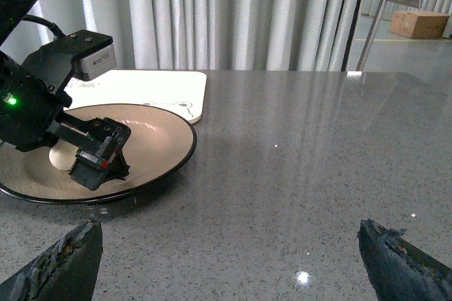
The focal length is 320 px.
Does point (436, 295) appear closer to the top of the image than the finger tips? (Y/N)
N
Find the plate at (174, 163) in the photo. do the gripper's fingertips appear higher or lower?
lower
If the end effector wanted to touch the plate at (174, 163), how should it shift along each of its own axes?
left: 3.3 cm; down: 9.9 cm; forward: 20.4 cm
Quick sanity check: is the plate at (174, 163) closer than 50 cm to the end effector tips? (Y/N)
Y
